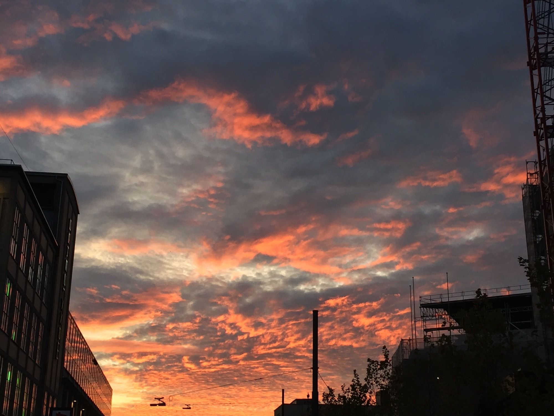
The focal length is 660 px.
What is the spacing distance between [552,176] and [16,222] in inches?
2042

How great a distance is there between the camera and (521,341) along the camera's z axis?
73000 millimetres

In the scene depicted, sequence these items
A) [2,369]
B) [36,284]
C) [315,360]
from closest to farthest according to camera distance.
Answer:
[315,360], [2,369], [36,284]

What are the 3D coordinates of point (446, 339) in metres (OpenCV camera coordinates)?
(10.22, 7.96, 39.69)

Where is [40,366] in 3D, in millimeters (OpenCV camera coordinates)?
(-26079, 17463, 72438)

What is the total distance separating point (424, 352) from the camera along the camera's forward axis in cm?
7662

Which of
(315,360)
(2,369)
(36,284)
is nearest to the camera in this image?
(315,360)

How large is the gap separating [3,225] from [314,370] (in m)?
32.8

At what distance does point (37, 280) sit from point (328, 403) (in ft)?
107

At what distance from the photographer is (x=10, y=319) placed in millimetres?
57875

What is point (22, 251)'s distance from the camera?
201ft

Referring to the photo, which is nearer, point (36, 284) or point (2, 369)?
point (2, 369)

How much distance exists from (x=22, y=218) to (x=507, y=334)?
54.4 m

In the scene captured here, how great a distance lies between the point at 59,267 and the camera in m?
78.9

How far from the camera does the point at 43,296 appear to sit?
72500mm

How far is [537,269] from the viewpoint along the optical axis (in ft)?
93.8

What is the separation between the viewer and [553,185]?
65750mm

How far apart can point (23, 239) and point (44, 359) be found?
59.6 feet

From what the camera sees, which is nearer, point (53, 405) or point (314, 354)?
point (314, 354)

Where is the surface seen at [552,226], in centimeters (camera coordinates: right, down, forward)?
(2803, 185, 6688)

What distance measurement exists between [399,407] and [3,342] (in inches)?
1327

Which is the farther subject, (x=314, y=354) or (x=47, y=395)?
(x=47, y=395)

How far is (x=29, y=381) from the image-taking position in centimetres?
6738
